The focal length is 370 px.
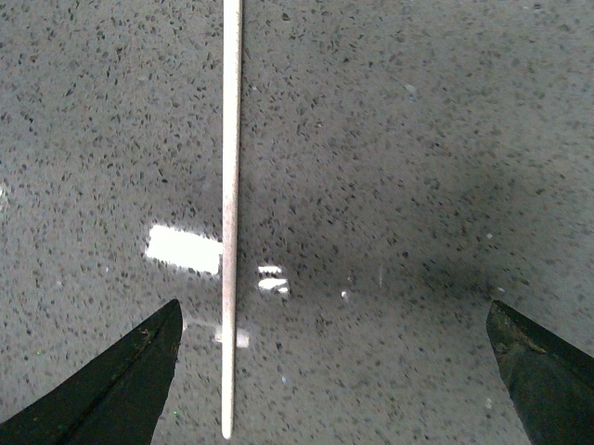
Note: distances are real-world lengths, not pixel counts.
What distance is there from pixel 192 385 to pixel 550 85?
20.4 centimetres

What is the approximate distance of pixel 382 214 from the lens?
6.25 inches

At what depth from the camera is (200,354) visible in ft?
0.566

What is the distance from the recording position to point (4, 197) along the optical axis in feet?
0.552

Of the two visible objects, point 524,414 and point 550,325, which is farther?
point 550,325

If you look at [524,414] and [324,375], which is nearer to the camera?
[524,414]

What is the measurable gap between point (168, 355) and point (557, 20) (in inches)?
7.23

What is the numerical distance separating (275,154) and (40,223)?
11.3 centimetres

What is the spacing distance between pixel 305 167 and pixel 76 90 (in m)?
0.106

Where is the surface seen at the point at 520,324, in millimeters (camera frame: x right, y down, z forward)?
(53, 23, 87)

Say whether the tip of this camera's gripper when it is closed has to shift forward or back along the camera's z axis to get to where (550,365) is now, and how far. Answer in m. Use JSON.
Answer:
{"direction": "back", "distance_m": 0.023}

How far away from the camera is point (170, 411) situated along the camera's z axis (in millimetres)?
177

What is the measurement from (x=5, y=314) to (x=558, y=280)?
0.254 metres

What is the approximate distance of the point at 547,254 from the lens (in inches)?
6.15

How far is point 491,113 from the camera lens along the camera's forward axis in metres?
0.151

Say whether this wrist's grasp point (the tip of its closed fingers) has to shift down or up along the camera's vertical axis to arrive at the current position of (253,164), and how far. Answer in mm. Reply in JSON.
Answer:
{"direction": "up", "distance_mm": 49}

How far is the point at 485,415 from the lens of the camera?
168mm

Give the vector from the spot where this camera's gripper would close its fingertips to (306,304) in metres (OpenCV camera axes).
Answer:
(-0.004, 0.012, 0.066)

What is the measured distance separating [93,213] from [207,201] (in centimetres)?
5.3

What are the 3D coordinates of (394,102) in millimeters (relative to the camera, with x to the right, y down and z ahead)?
(40, -52, 152)

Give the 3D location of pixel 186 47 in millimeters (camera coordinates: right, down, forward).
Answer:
(-47, -76, 155)

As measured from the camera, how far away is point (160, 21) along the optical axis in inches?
6.07

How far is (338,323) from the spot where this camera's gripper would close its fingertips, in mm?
70

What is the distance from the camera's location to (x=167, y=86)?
157 millimetres
